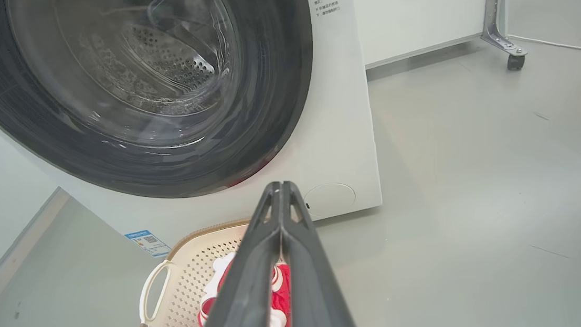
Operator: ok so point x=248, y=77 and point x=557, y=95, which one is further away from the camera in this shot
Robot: point x=557, y=95
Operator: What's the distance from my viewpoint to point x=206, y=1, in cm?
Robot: 35.1
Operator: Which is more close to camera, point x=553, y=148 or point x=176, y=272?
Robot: point x=176, y=272
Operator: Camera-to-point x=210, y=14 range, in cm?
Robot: 36.4
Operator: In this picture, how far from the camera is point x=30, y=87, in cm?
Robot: 38.1
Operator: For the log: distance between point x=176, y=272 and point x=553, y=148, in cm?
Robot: 88.2
